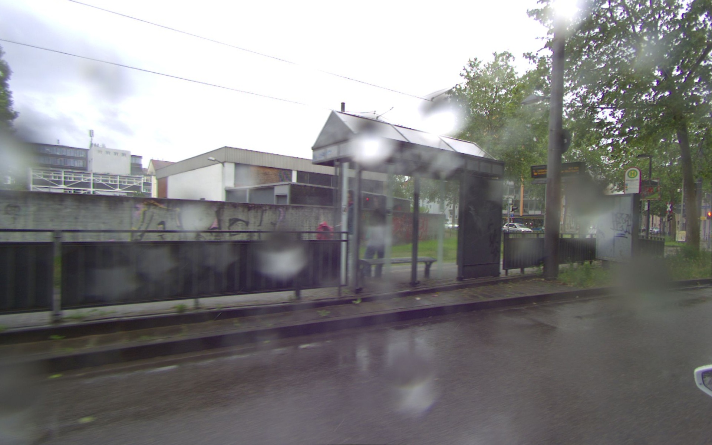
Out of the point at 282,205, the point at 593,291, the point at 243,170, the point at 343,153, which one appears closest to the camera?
the point at 343,153

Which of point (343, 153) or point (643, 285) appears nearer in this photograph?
point (343, 153)

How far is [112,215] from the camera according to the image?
1178 centimetres

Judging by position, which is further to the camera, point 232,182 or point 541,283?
point 232,182

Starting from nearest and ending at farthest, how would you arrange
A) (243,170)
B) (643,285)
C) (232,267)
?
(232,267) < (643,285) < (243,170)

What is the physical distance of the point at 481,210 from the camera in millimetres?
8170

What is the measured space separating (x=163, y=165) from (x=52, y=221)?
19.6 meters

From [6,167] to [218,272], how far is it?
20.4 meters

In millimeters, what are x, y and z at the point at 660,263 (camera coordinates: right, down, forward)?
(10122, 1217, 12240)

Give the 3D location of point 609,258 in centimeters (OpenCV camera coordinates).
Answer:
(722, 92, 1050)

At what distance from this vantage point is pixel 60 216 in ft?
36.1

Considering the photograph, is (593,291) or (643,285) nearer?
(593,291)

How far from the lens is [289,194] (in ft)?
51.1

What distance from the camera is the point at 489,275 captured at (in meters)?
8.23

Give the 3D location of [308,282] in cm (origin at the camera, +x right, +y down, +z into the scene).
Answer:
(-78, 85, 565)

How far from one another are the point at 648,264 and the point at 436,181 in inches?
285

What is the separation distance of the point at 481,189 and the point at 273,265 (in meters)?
4.98

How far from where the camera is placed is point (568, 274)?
8.75m

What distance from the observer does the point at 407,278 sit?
7177 millimetres

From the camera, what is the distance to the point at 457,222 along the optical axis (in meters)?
7.75

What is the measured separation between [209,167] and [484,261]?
18.1m

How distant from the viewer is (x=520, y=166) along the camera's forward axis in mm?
38380

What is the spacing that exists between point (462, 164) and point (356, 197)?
2.74 m
